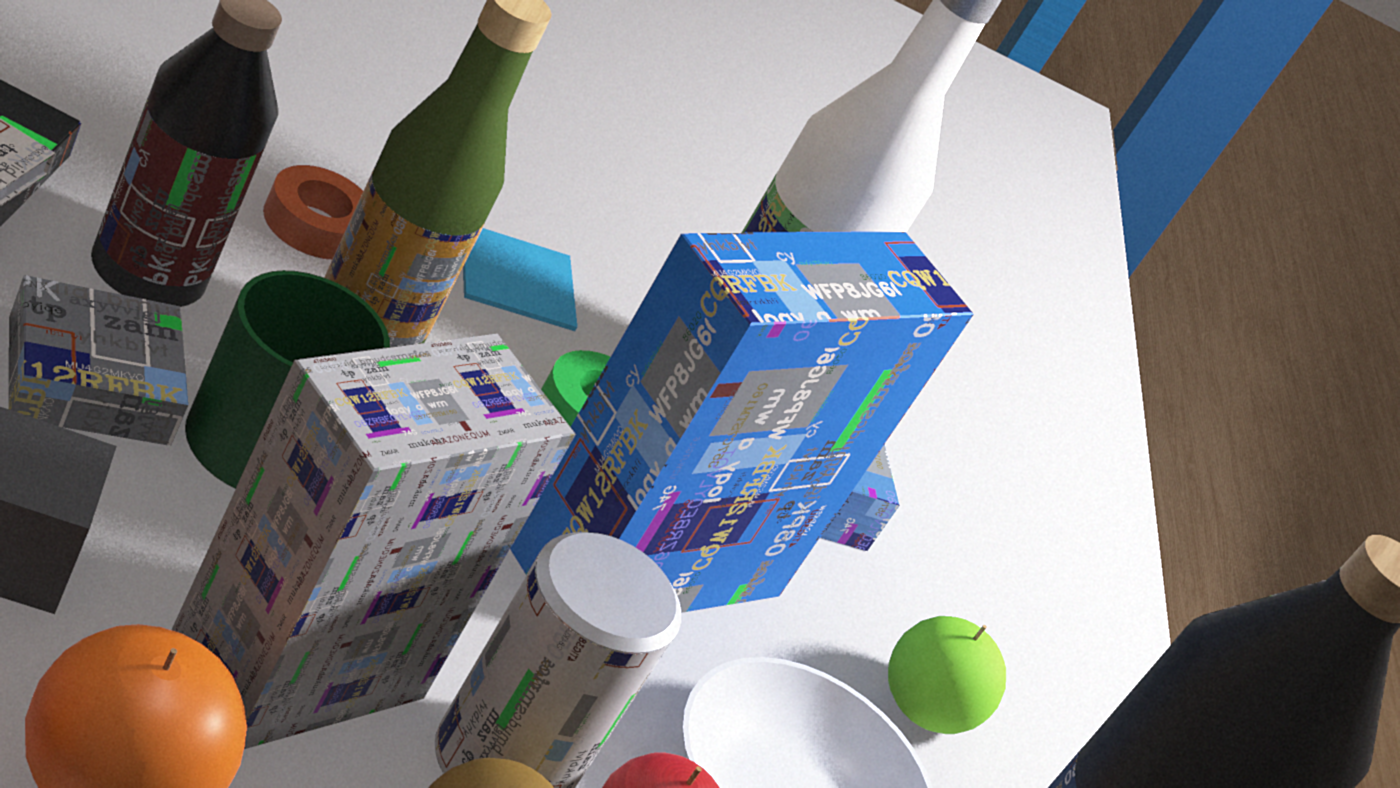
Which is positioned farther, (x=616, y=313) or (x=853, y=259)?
(x=616, y=313)

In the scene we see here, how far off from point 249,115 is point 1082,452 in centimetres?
61.2

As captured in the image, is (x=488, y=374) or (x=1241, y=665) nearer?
(x=1241, y=665)

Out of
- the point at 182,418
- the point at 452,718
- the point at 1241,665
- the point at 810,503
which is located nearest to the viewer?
the point at 1241,665

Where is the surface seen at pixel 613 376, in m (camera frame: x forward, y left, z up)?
(0.991, 0.040, 0.008)

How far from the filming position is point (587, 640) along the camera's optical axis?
0.859 meters

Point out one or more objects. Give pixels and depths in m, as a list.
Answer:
- box (97, 361): 0.983 m

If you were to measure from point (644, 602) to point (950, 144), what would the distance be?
82.6cm

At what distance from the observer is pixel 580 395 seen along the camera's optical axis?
1.149 m

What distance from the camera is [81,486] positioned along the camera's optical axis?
0.886 m

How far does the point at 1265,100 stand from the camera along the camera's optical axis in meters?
4.715

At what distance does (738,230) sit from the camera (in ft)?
4.568

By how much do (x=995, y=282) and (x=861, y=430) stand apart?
0.485 meters

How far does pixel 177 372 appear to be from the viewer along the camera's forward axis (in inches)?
39.47

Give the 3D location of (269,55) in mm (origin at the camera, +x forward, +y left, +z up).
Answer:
(1294, 261, 205)

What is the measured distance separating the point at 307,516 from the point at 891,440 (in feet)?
1.755

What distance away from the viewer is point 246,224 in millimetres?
1160

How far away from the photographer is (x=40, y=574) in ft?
2.908
